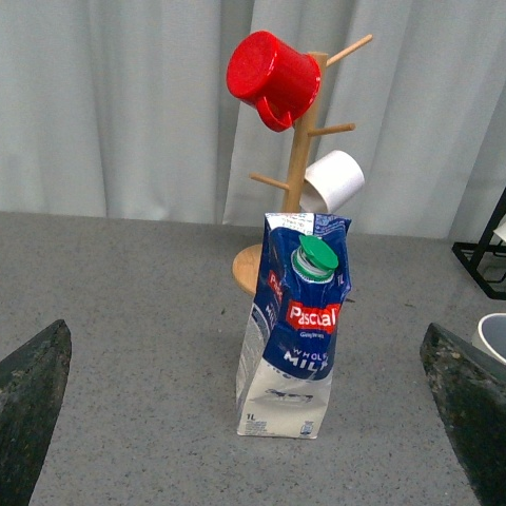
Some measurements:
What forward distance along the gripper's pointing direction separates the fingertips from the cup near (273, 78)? about 34.6 cm
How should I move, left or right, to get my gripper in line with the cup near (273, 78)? right
